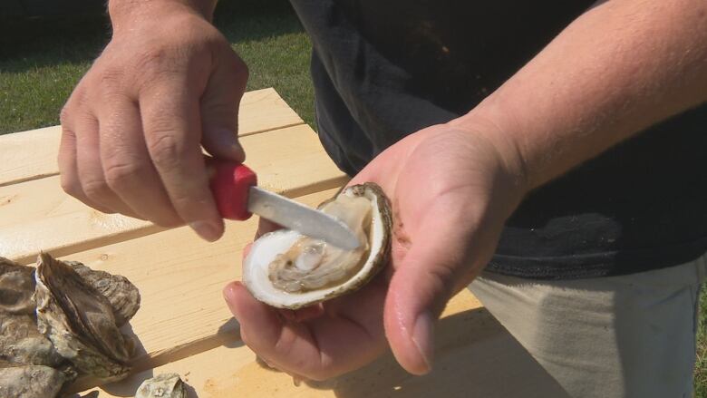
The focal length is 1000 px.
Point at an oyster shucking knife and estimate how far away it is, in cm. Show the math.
Pixel: (272, 205)
Endpoints: (212, 178), (357, 245)
Apparent size = sqrt((357 - 212)**2 + (245 - 178)**2) = 160 px
True size ~ 9.0 cm
Distance = focal length * true size / apparent size = 1000 * 9.0 / 160 = 56.2 cm
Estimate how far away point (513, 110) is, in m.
0.518
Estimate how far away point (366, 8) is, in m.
0.659
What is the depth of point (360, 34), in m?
0.672
